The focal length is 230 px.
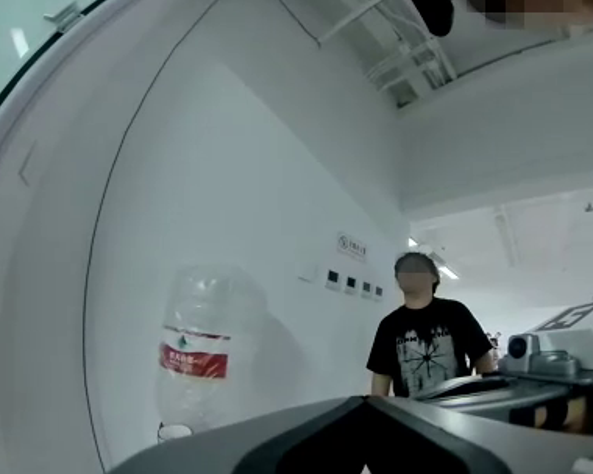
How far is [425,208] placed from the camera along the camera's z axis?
1585mm

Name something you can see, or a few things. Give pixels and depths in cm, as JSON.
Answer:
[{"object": "bottle", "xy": [195, 348], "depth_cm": 50.6}]

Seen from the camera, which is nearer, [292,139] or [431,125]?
[292,139]

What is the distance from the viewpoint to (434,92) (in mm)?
1923

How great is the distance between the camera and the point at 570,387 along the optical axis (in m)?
0.060

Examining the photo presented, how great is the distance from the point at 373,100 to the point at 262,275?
1797mm

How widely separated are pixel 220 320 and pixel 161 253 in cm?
34.1

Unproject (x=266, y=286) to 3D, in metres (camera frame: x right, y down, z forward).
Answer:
(-0.122, 0.188, 0.929)

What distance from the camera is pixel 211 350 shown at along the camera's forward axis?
51.2 cm

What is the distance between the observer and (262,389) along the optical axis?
79.6 cm

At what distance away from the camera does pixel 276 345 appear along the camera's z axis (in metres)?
0.884

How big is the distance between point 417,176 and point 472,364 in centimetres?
151.7

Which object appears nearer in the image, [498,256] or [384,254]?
[384,254]

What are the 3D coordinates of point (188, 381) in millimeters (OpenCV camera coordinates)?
(-265, 309, 478)

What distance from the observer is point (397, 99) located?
2219 mm

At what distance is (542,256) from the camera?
2.810 m

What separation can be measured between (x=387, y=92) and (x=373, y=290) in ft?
6.537

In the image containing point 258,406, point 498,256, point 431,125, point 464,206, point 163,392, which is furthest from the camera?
point 498,256
